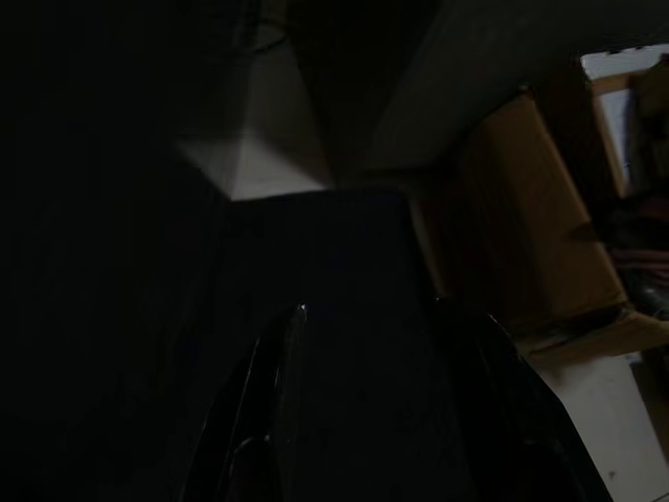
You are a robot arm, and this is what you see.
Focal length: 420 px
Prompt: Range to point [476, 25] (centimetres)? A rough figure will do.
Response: Its depth is about 58 cm.

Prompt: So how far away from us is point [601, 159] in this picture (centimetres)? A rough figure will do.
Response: The depth is 59 cm.

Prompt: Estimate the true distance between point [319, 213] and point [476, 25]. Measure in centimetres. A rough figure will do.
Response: They're about 52 cm apart.

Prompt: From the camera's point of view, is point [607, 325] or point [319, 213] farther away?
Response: Point [319, 213], it's more distant.

